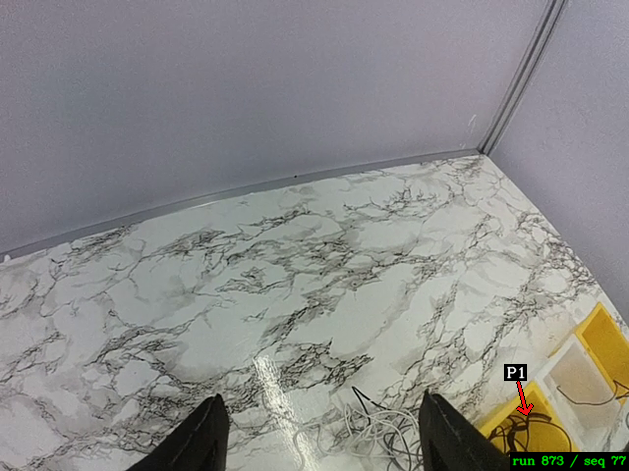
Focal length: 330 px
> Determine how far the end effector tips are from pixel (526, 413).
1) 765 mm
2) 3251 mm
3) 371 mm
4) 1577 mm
3
